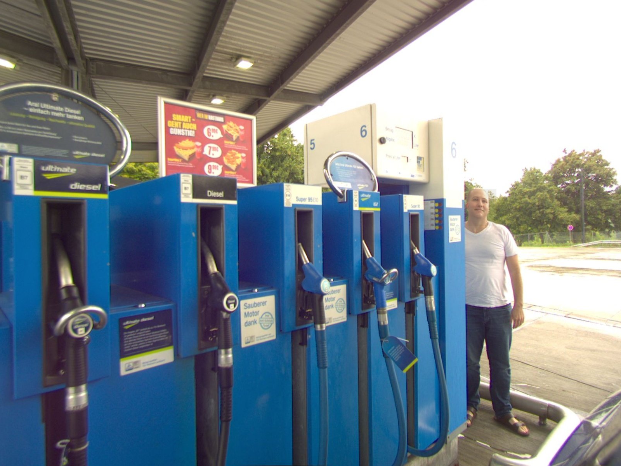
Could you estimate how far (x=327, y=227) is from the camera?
69.2 inches

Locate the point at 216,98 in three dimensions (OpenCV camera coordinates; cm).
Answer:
(-37, -51, 149)

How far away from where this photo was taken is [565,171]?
54275mm

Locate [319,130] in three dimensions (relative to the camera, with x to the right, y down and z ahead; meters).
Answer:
(0.05, -0.56, 2.21)

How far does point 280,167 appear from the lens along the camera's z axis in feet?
5.07

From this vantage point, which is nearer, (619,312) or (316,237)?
(316,237)

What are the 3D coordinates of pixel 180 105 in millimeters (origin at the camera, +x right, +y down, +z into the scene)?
(-505, -478, 1461)

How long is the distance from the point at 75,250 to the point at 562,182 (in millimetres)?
65753

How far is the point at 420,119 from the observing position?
2.09 m

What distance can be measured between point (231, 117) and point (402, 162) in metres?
0.80

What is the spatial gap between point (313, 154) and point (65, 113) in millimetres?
1415

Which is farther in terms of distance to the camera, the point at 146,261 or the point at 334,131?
the point at 146,261

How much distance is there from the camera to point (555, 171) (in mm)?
52764

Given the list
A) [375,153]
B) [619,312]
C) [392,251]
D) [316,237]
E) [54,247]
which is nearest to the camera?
[54,247]

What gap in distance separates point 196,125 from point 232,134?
0.22m

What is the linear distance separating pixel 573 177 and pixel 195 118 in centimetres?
6070

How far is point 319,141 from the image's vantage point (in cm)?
219

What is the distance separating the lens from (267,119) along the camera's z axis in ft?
5.40

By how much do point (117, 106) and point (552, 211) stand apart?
57.3m

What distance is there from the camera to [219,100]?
1352mm

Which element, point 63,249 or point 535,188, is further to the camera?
point 535,188

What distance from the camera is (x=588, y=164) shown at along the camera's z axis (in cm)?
5002

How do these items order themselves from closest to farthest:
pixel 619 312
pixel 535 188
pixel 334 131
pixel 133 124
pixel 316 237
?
pixel 133 124 → pixel 316 237 → pixel 334 131 → pixel 619 312 → pixel 535 188
